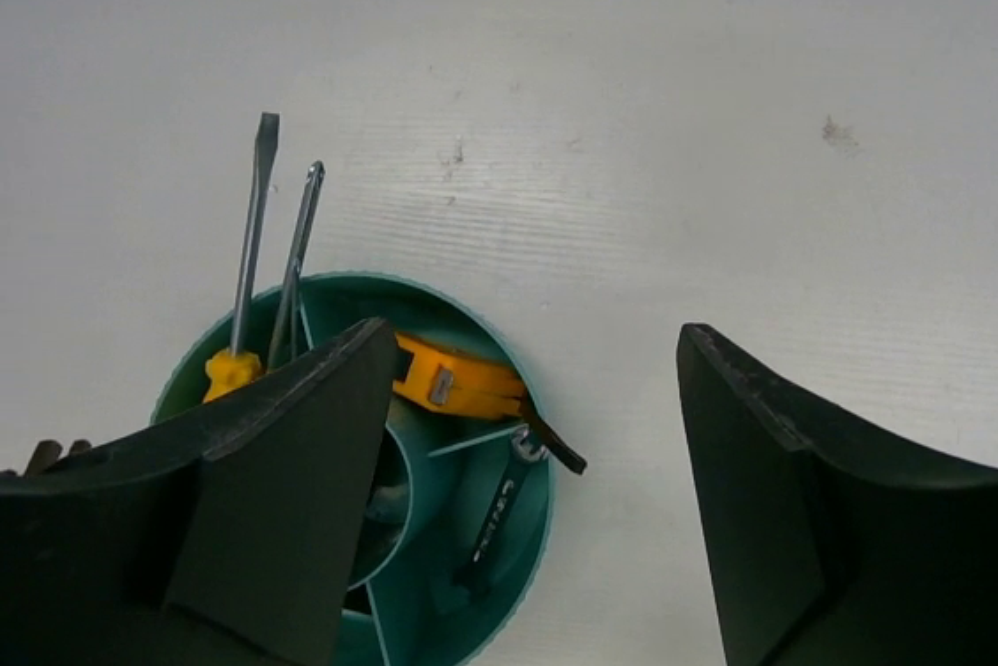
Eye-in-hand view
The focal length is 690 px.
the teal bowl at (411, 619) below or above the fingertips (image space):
below
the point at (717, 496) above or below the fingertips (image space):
below
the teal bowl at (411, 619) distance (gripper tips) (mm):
172
